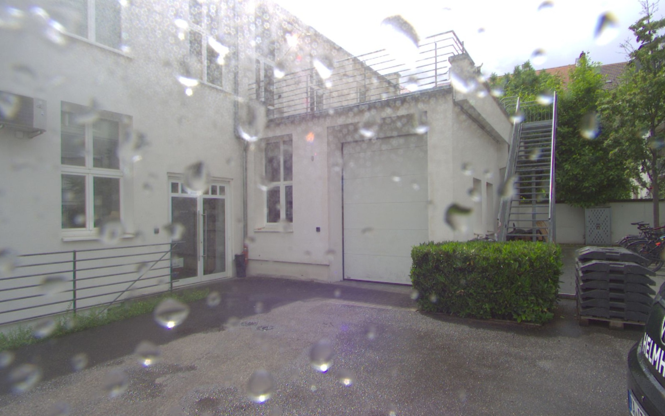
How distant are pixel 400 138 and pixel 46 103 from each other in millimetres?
6922

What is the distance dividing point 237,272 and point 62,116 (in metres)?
5.40

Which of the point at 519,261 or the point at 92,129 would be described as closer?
the point at 519,261

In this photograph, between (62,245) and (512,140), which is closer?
(62,245)

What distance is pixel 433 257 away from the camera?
5.89 metres

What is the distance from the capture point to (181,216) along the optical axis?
40.3ft

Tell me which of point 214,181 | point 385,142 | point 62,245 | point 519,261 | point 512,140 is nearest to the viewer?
point 519,261

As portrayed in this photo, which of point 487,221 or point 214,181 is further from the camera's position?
point 487,221

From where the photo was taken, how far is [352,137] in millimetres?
9618

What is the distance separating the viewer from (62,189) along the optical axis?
266 inches

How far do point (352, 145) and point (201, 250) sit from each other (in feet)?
15.1

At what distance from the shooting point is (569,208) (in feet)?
53.8

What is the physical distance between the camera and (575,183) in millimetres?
15343

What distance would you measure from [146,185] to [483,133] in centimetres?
845

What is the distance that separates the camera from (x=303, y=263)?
31.6 feet

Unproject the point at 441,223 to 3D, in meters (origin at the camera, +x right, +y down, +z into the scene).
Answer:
(2.19, 0.30, 7.82)

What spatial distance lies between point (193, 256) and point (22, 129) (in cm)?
627

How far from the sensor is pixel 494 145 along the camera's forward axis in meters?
11.7

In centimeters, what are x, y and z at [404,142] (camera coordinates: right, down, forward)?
(168, -145, 900)

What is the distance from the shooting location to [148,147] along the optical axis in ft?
27.1

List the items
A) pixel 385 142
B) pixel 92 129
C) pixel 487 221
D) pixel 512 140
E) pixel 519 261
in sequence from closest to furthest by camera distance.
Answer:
pixel 519 261 < pixel 92 129 < pixel 385 142 < pixel 487 221 < pixel 512 140

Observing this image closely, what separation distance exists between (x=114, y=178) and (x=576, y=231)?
669 inches

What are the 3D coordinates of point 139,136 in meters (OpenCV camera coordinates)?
(-4.13, -1.48, 8.11)
